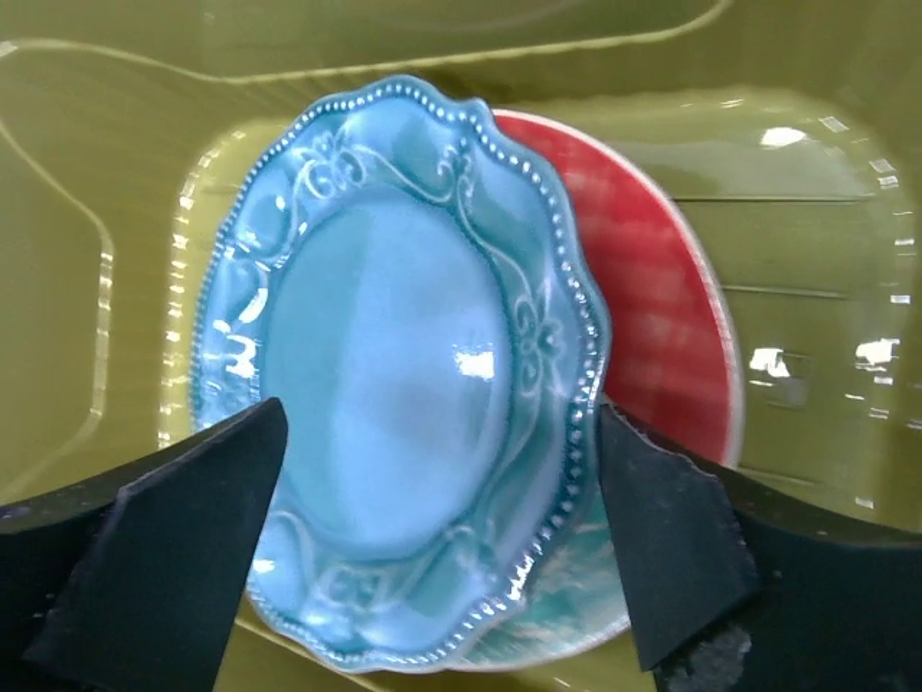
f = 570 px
Operator: Does the direction the gripper faces take it within 20 mm of the plastic bin @ <432, 43>?
[A] Yes
[B] No
Robot: B
Operator: Does the direction the gripper faces take it within 40 mm of the teal scalloped plate @ <389, 332>?
[A] No
[B] Yes
Robot: B
Operator: Along the approach vector, what's the offset from the TCP to the plastic bin @ <432, 43>?
[A] 75 mm
[B] 131 mm
Robot: B
Operator: Along the gripper's forward direction, how far do the fingertips have left to the teal scalloped plate @ <389, 332>?
[A] 22 mm
[B] 40 mm
[C] 6 mm
[D] 12 mm
Robot: B
